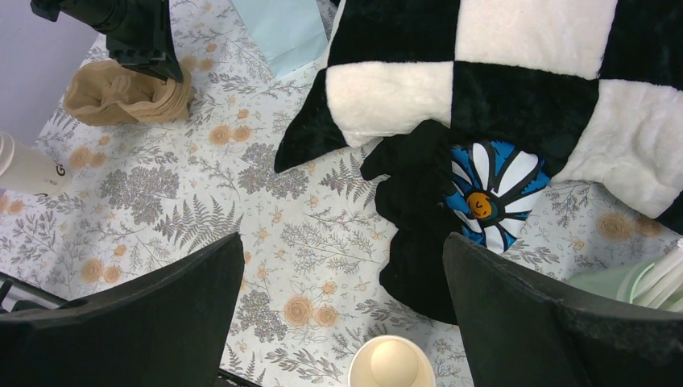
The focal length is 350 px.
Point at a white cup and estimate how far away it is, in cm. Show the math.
Position in the image: (34, 175)
Edges: (17, 191), (39, 150)
Apparent size = √((39 - 17)² + (191 - 150)²) = 47 px
Physical size ≈ 7.2 cm
Depth = focal length · physical size / apparent size = 350 · 7.2 / 47 = 53.6 cm
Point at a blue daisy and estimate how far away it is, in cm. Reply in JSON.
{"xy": [501, 181], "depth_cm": 41.4}
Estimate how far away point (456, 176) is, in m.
0.447
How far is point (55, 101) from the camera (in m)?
0.726
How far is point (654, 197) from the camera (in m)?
0.407
